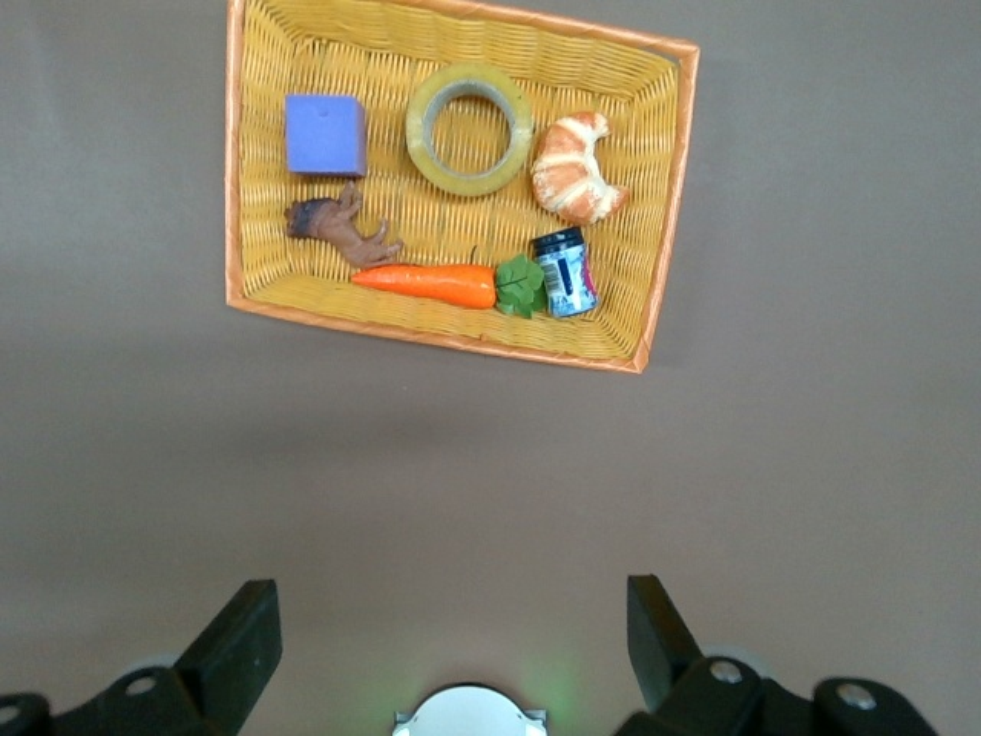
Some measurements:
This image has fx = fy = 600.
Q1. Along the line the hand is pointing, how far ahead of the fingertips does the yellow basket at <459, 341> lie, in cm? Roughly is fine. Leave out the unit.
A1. 39

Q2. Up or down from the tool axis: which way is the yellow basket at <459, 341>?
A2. up

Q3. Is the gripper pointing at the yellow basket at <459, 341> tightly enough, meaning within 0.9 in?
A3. no

